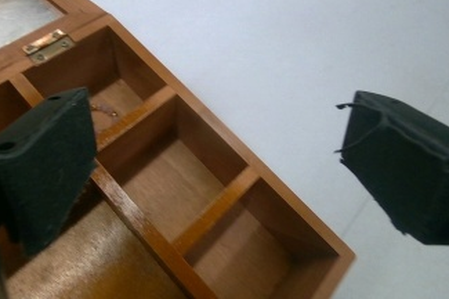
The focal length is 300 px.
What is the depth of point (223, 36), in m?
0.26
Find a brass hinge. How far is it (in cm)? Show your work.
Pixel: (55, 43)
Edges: (29, 56), (67, 37)
Size in pixels = sqrt((67 - 29)**2 + (56 - 37)**2) = 42 px
True size ~ 2.4 cm
Distance = focal length * true size / size in pixels = 300 * 2.4 / 42 = 17.1 cm
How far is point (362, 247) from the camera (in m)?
0.20
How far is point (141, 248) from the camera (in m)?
0.18
